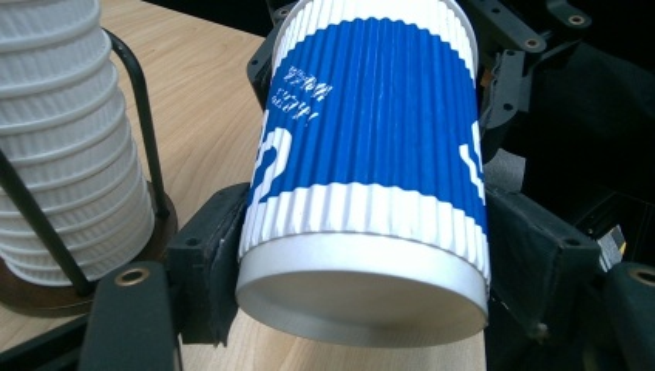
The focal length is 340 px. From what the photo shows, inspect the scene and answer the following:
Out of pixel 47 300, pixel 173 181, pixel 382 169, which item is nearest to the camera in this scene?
pixel 382 169

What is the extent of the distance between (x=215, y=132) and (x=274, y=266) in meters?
0.295

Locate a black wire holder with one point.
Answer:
(142, 99)

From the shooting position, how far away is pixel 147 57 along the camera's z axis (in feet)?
1.342

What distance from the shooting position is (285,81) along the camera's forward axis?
0.081 m

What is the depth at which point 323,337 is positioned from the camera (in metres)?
0.084

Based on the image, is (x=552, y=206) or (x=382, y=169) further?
(x=552, y=206)

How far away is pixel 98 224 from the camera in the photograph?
0.172 meters

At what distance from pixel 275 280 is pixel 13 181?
0.421 ft

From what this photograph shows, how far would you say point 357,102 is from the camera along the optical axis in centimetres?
7.0

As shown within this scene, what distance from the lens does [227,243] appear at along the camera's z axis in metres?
0.074

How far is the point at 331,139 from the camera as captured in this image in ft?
0.219

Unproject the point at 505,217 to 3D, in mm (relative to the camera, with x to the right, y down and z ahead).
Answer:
(43, 8, 81)

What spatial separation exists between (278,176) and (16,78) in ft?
0.369

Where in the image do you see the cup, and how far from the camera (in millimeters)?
(371, 155), 64 millimeters

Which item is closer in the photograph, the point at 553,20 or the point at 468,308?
the point at 468,308

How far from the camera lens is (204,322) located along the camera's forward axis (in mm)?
70

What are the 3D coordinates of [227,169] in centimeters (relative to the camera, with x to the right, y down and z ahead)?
(-8.9, -1.5, 29.7)

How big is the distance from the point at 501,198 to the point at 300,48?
0.062 metres
